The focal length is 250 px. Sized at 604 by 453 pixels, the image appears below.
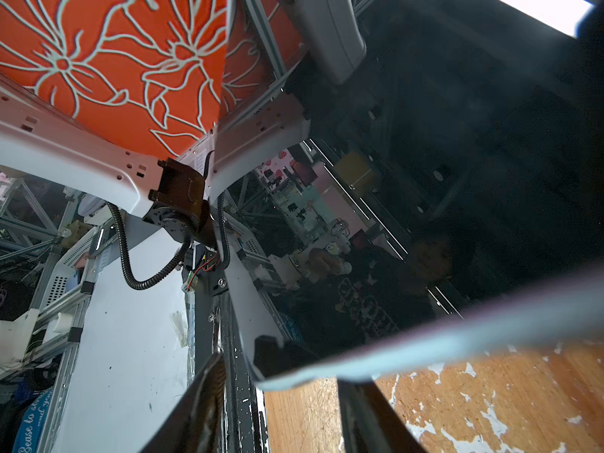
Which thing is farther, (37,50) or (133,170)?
(37,50)

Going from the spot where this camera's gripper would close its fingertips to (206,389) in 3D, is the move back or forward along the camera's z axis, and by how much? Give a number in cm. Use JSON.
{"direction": "back", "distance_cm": 2.3}

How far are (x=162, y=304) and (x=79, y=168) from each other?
0.280 meters

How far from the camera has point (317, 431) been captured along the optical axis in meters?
0.262

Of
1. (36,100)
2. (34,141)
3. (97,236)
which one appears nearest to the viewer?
(34,141)

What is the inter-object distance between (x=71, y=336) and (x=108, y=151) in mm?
529

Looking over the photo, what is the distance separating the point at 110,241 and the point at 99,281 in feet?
0.371

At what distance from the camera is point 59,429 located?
470 mm

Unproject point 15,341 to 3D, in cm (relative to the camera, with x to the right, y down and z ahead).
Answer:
(-78.5, 29.4, 63.8)

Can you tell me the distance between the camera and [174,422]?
6.1 centimetres

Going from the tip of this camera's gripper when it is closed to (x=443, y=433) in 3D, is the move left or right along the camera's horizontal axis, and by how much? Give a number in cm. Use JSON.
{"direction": "right", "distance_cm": 12.2}

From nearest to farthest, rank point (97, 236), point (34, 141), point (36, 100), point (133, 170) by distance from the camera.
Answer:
1. point (34, 141)
2. point (133, 170)
3. point (36, 100)
4. point (97, 236)

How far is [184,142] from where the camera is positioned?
63.4 centimetres

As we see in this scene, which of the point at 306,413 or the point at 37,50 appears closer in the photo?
the point at 306,413

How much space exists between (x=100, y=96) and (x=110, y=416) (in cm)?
57.9

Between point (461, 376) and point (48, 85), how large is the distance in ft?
2.569

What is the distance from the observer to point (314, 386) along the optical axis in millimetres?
280

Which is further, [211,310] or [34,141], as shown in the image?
[211,310]

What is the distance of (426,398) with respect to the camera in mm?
232

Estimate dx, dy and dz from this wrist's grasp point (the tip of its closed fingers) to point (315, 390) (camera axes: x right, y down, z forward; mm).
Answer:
(22, 115, 181)

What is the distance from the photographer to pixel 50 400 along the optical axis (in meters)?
0.527

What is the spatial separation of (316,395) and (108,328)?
0.491 metres

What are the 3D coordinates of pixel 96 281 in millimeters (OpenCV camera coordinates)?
(-541, 136, 628)

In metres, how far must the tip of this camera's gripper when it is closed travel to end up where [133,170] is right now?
0.305

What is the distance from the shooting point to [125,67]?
0.472 m

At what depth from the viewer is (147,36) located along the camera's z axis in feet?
1.458

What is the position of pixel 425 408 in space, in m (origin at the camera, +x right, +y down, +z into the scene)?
(0.104, 0.145, 0.230)
